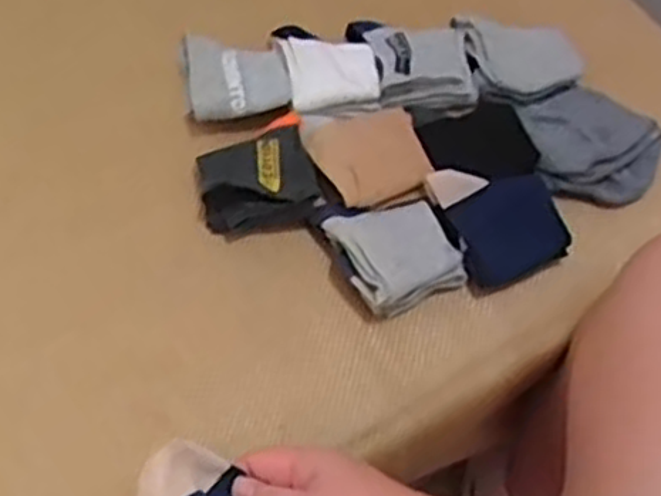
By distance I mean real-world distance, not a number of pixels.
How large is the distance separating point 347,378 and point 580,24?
17.64 inches

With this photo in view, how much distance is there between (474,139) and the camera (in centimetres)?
72.3

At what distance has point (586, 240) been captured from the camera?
0.72 m

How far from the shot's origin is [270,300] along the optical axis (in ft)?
2.21

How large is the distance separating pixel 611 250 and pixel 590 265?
27 millimetres

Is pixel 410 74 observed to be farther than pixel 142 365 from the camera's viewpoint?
Yes

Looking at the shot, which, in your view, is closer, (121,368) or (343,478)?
(343,478)

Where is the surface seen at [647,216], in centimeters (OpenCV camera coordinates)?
(25.6, -2.5, 74.4)

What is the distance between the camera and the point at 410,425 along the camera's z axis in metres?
0.65

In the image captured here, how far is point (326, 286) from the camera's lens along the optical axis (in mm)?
678

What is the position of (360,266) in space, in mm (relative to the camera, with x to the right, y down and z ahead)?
(22, 14, 660)

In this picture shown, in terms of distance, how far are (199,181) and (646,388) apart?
0.36m

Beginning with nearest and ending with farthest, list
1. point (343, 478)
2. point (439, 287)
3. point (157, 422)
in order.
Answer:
1. point (343, 478)
2. point (157, 422)
3. point (439, 287)

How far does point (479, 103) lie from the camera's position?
30.08 inches

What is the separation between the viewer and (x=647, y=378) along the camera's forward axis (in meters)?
0.54

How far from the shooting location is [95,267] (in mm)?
677

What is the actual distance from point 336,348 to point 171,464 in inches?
7.06

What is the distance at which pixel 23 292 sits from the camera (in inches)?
25.96

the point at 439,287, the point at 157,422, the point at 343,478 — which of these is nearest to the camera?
the point at 343,478

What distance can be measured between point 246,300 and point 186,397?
0.09 meters

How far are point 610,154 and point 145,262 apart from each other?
15.18 inches

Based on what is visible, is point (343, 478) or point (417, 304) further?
point (417, 304)

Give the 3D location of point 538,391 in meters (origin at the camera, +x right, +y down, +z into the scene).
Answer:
(0.185, 0.130, 0.810)
